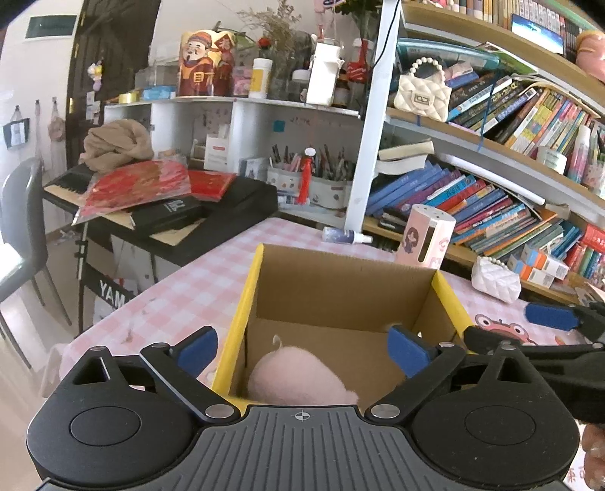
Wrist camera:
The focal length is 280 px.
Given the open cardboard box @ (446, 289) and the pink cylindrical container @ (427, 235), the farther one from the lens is the pink cylindrical container.
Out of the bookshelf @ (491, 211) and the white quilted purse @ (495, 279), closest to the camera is the white quilted purse.
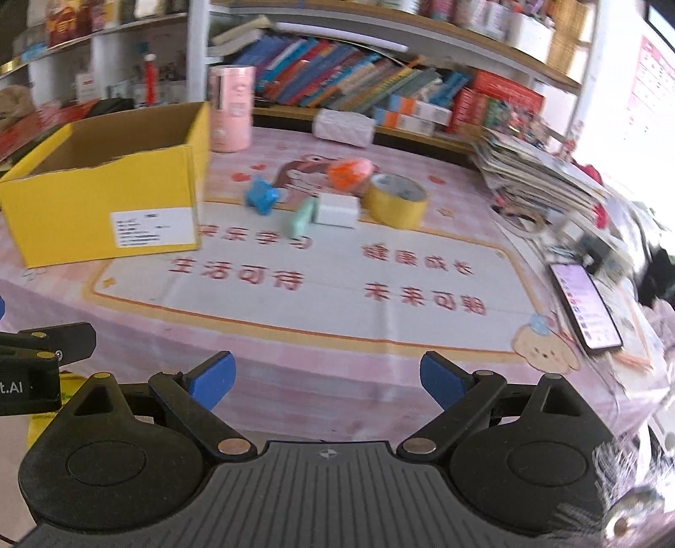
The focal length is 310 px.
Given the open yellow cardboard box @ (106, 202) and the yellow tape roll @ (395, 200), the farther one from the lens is the yellow tape roll.
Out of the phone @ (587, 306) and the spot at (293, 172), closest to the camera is the phone @ (587, 306).
